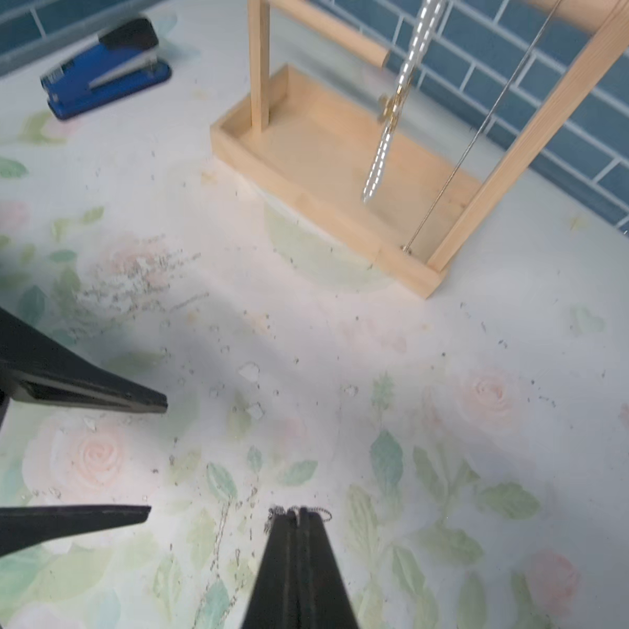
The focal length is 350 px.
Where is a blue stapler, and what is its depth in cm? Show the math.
Location: (115, 68)
Opposite edges: (47, 93), (156, 47)
Apparent span = √((156 − 47)² + (93 − 47)²) = 118 px
True span ≈ 14.0 cm
Depth = focal length × true span ÷ apparent span = 350 × 14.0 ÷ 118 = 41.5 cm
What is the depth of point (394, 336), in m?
0.370
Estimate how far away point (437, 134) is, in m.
0.498
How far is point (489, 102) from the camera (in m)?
0.508
